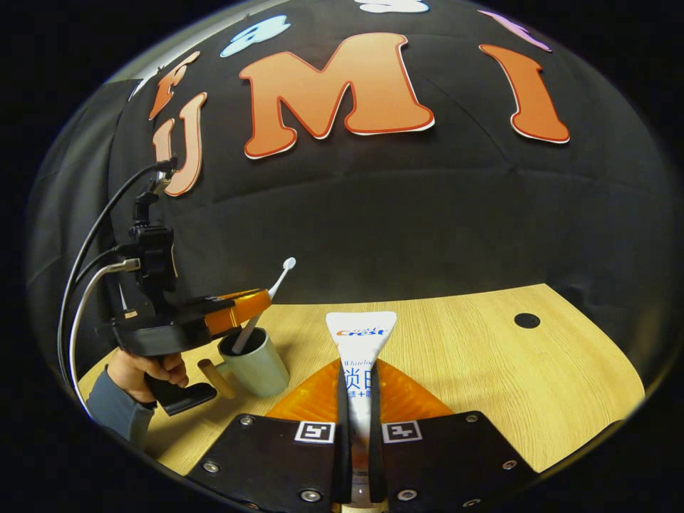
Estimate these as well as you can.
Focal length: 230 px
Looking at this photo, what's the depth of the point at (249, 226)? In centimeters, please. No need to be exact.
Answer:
46 centimeters
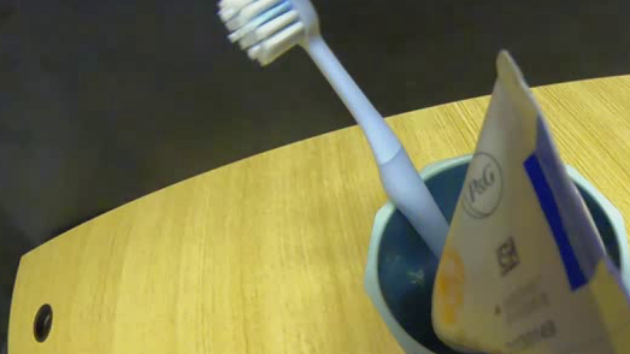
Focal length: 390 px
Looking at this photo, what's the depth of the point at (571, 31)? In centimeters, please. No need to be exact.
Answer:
33 centimeters
